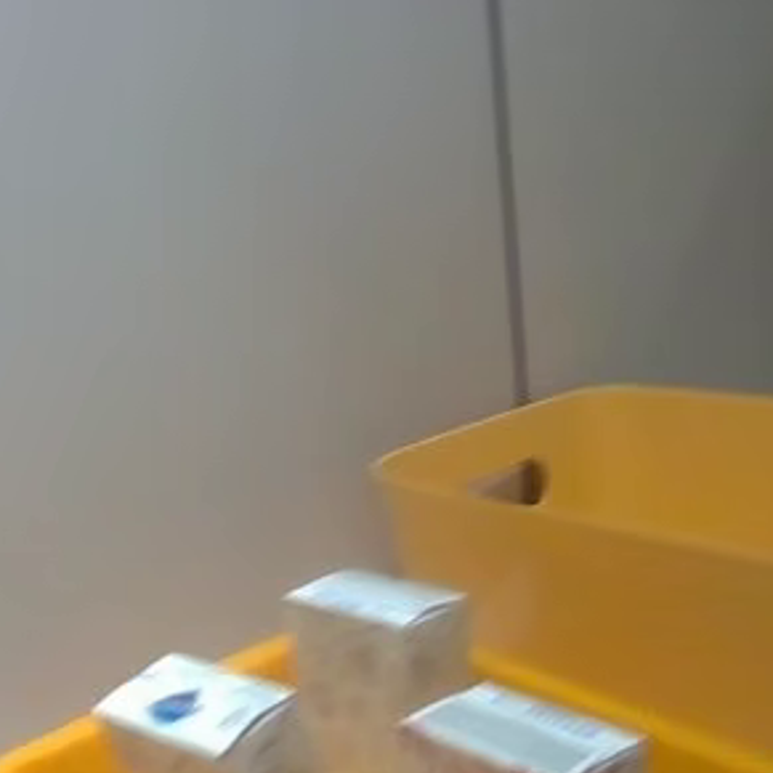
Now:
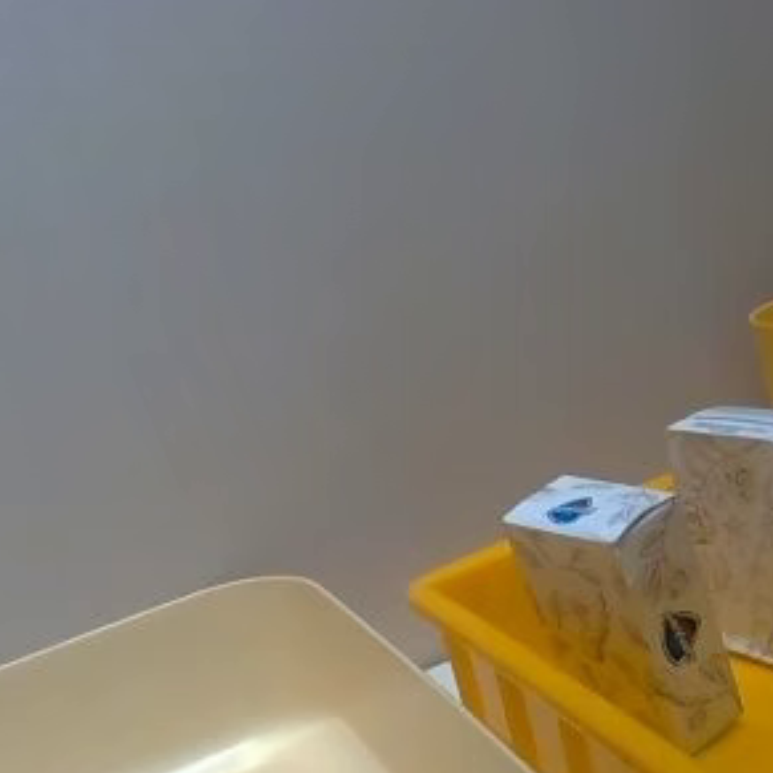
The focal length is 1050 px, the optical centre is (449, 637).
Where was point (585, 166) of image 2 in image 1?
[206, 296]
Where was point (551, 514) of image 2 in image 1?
[152, 708]
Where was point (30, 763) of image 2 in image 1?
out of view
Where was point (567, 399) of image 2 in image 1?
[180, 542]
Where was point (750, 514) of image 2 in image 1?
[373, 695]
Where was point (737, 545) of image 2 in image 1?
[359, 725]
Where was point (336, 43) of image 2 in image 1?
out of view
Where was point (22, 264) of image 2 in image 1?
out of view
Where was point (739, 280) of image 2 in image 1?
[366, 426]
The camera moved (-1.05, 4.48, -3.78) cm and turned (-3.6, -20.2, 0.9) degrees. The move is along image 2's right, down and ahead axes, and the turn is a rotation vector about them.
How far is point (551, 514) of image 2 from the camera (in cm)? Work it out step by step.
Same point in image 1: (152, 708)
Lens distortion: small
With the camera's turn undone = (152, 708) rotated by (3.6, 20.2, -0.9) degrees = (531, 642)
Shift in y = 642 - 514 = 128 px
Pixels from centre = 642 - 637 = 5 px
Depth = (focal length * move down - pixels from centre * move ahead) / shift = (1050 * 4.48 - 5 * (-3.78)) / 128 = (4704 - (-18.9)) / 128 = 4722.9 / 128 = 36.9 cm
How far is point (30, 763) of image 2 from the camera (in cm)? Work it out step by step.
Same point in image 1: out of view, so can't triangulate
Depth ≈ 45.7 cm
